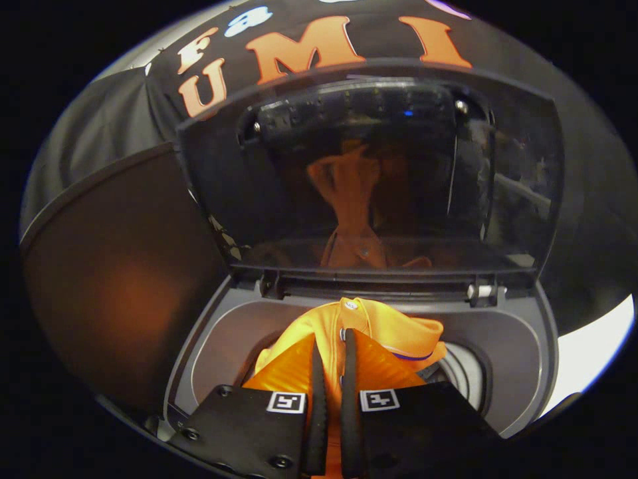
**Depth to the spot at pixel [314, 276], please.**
26.9 cm

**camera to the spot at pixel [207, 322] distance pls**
24.7 cm

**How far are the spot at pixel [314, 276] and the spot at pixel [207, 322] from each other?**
17.2 cm

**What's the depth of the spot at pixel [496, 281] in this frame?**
19.2 cm

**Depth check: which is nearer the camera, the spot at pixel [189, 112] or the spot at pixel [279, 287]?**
the spot at pixel [279, 287]

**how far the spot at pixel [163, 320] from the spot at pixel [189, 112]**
98.5 cm

